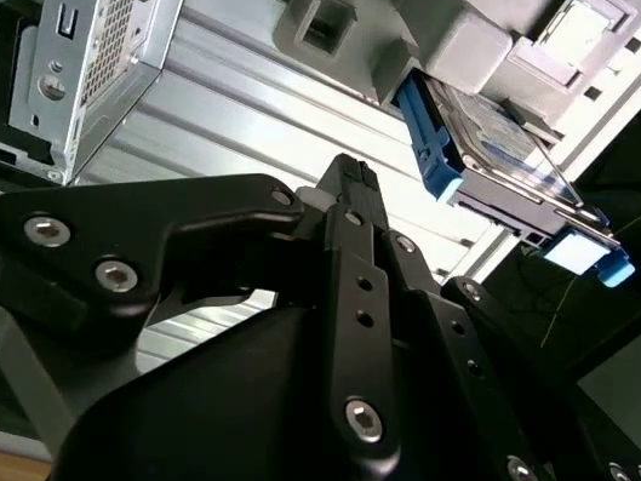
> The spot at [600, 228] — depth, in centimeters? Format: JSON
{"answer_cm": 24.6}
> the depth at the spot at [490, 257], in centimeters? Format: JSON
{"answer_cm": 45.2}
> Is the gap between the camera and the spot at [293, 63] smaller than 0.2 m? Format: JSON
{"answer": false}
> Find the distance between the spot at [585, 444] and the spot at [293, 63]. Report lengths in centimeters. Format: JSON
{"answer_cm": 30.9}
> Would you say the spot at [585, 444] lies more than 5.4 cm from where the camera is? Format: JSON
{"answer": true}
